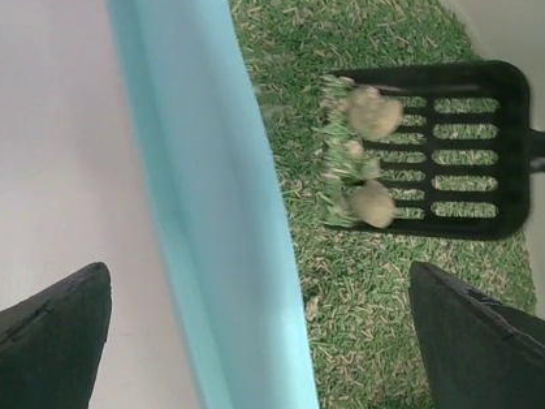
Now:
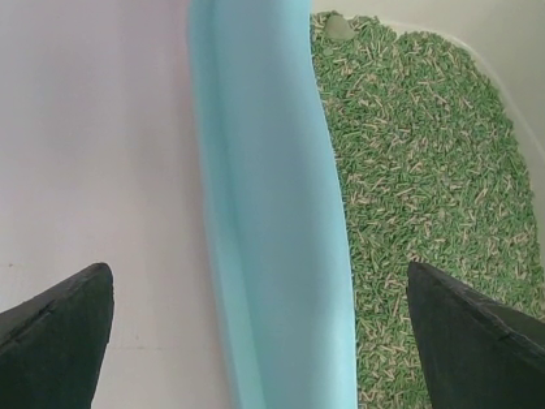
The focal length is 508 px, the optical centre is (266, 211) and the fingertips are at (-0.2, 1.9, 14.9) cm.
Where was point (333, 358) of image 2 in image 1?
[286, 347]
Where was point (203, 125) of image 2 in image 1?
[134, 103]
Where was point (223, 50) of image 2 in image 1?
[144, 16]
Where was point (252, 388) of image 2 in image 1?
[212, 375]
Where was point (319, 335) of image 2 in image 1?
[269, 327]
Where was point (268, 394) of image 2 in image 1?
[227, 379]
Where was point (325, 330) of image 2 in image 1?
[275, 322]
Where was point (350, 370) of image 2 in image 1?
[304, 356]
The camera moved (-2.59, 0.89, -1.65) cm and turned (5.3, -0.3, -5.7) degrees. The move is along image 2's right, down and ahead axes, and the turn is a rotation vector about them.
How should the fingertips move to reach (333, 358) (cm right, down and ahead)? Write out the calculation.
Match in image 1: (286, 347)
Lens distortion: small
Corrected for the turn = (286, 347) rotated by (-5.3, 0.3, 5.7) degrees = (273, 400)
Shift in x = 273 - 333 = -60 px
Pixels from centre = 273 - 266 = 7 px
Depth = (focal length * move right - pixels from centre * move ahead) / shift = (508 * (-2.59) - 7 * (-1.65)) / (-60) = (-1315.72 - (-11.55)) / (-60) = -1304.17 / (-60) = 21.7 cm
Right of the camera = (x - centre x) * depth / focal length = (333 - 266) * 21.7 / 508 = 2.9 cm
Down from the camera = (y - centre y) * depth / focal length = (358 - 211) * 21.7 / 508 = 6.3 cm
From the fingertips = (right, down, depth) - fingertips = (2.9, 6.3, 21.7) - (-0.2, 1.9, 14.9) = (3.1, 4.4, 6.8) cm
Between the fingers? no
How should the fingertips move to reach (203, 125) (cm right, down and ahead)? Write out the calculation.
Match in image 1: (134, 103)
Lens distortion: small
Corrected for the turn = (134, 103) rotated by (-5.3, 0.3, 5.7) degrees = (148, 139)
Shift in x = 148 - 203 = -55 px
Pixels from centre = 148 - 266 = -118 px
Depth = (focal length * move right - pixels from centre * move ahead) / shift = (508 * (-2.59) - (-118) * (-1.65)) / (-55) = (-1315.72 - 194.7) / (-55) = -1510.42 / (-55) = 27.5 cm
Right of the camera = (x - centre x) * depth / focal length = (203 - 266) * 27.5 / 508 = -3.4 cm
Down from the camera = (y - centre y) * depth / focal length = (125 - 211) * 27.5 / 508 = -4.7 cm
From the fingertips = (right, down, depth) - fingertips = (-3.4, -4.7, 27.5) - (-0.2, 1.9, 14.9) = (-3.2, -6.6, 12.6) cm
Between the fingers? no
